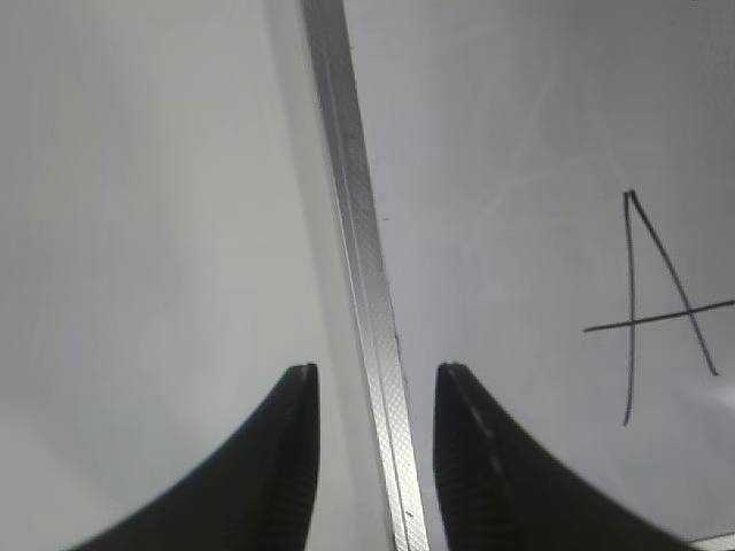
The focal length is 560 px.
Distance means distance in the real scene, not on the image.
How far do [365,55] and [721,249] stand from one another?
0.633 feet

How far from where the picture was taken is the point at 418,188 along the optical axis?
0.851ft

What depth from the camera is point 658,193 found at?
26.6 centimetres

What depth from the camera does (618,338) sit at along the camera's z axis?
28.3 centimetres

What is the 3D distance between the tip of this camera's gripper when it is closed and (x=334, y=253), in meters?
0.152

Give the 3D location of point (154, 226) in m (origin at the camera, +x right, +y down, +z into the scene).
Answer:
(-0.097, -0.014, 0.258)

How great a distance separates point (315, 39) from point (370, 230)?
0.086 meters

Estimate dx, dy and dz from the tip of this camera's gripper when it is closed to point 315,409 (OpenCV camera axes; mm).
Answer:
(-12, -7, -15)

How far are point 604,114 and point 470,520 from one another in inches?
8.57

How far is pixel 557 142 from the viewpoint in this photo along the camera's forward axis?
10.15 inches

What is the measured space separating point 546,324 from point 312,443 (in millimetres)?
198

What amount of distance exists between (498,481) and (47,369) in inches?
10.21

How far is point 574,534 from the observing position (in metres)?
0.064

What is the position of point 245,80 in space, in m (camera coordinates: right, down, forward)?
(-0.053, -0.076, 0.245)

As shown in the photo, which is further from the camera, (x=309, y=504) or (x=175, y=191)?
(x=175, y=191)

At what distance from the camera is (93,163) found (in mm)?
250

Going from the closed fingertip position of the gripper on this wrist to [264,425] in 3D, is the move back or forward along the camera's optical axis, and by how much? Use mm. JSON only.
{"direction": "back", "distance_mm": 30}

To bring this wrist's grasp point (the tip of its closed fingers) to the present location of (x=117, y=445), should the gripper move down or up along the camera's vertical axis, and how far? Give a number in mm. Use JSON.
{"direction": "down", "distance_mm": 58}

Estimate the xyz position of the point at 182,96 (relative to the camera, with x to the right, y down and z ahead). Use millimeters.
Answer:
(-80, -69, 245)

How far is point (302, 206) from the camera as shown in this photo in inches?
10.23

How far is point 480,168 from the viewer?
25.9 cm

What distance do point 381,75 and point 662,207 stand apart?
0.145 metres

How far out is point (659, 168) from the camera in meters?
0.264
